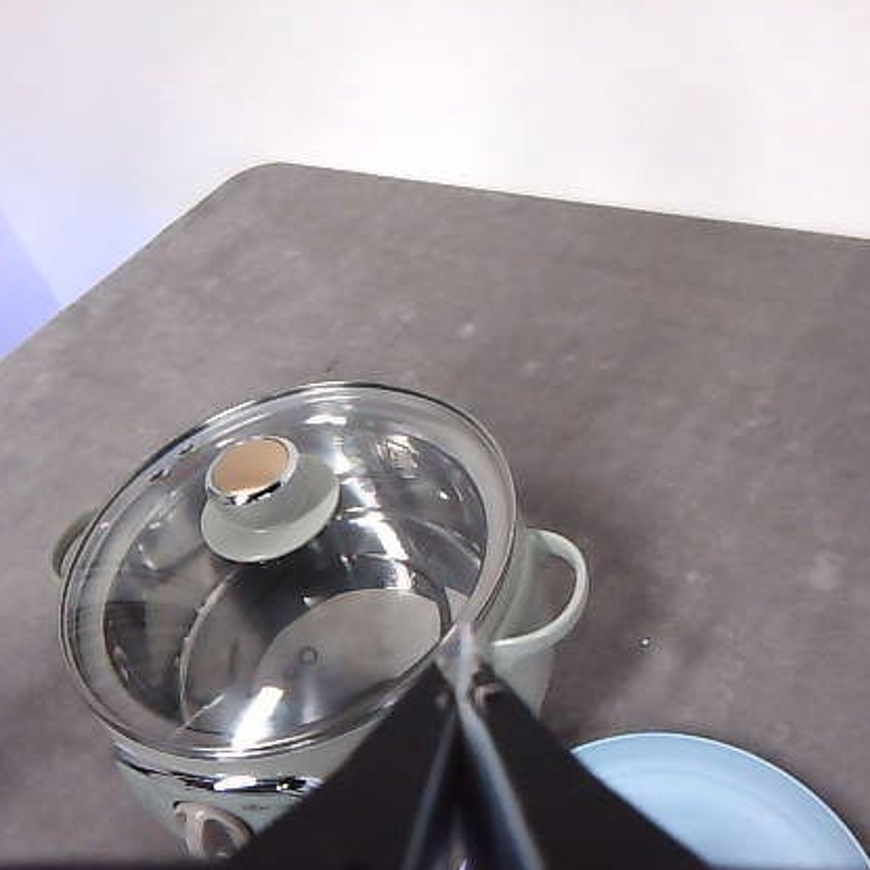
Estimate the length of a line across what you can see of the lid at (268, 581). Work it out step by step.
True size ≈ 23.6 cm
Opposite edges: (115, 727), (451, 408)
Apparent size = √((451 - 115)² + (727 - 408)²) = 463 px
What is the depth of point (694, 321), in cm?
74.4
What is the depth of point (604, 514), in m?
0.631
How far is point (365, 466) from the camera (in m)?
0.552
